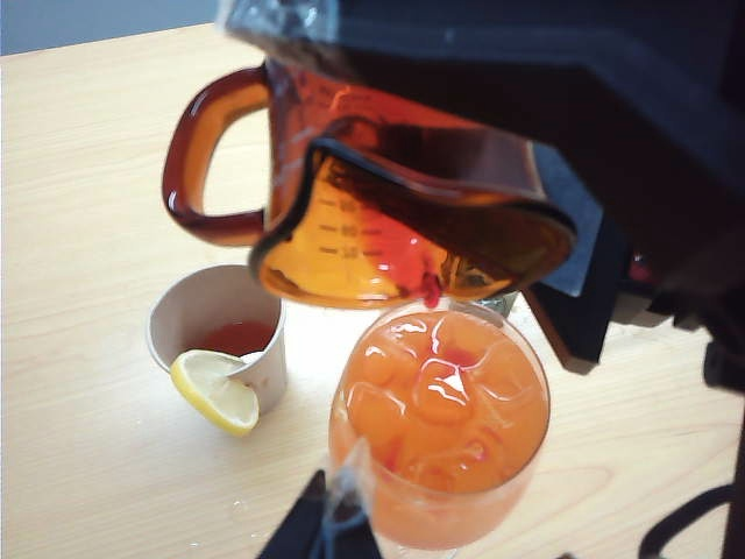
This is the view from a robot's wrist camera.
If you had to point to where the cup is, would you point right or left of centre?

Left.

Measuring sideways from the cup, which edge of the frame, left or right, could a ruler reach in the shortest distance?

Left.

